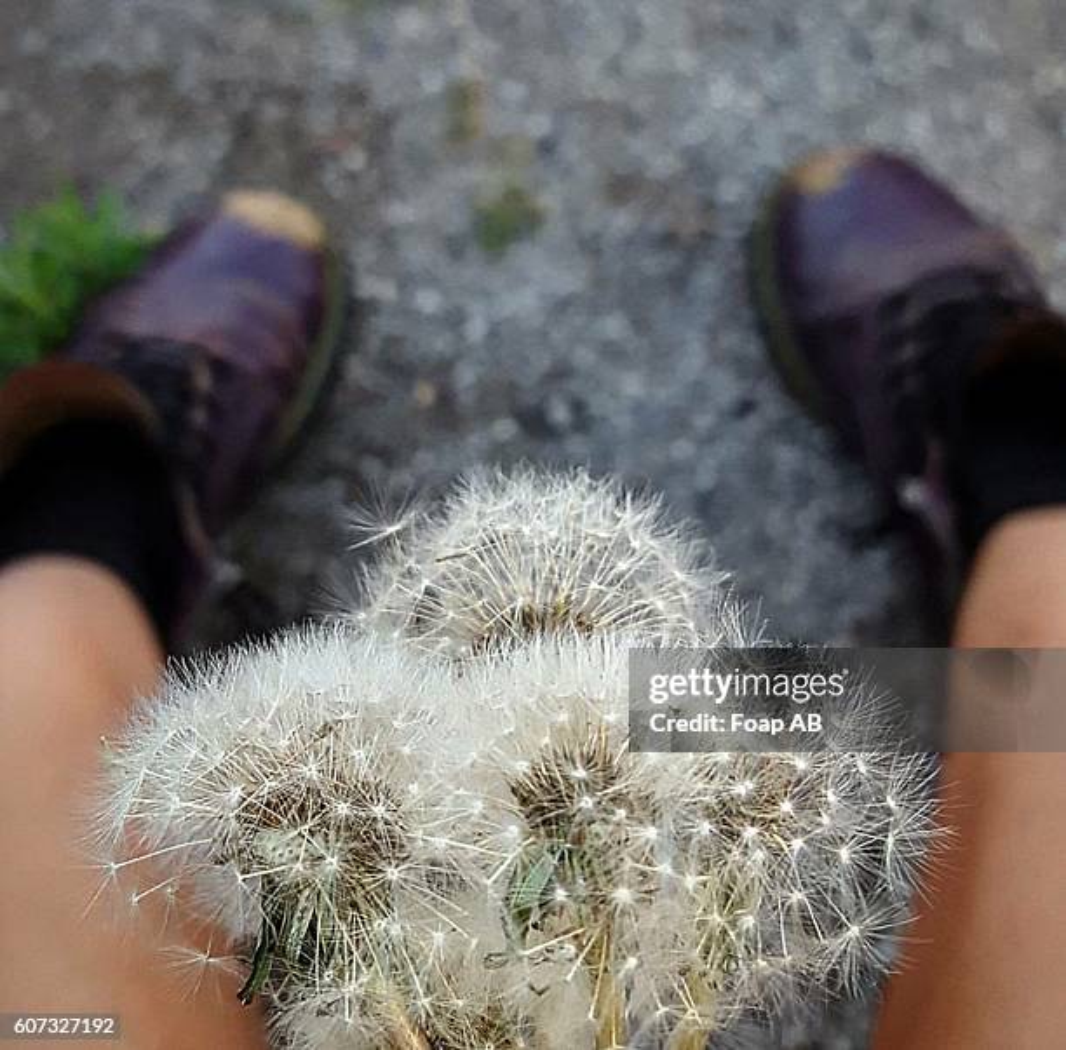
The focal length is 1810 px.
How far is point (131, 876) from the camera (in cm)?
73.5
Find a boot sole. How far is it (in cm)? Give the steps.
Position in the image: (775, 307)
Endpoints: (760, 202), (816, 418)
Span in pixels = sqrt((816 - 760)^2 + (418 - 202)^2) = 223 px
True span: about 14.0 cm
Distance from the camera = focal length * true span / span in pixels = 1810 * 14.0 / 223 = 113.6 cm
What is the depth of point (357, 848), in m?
0.69
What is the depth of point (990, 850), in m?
0.81
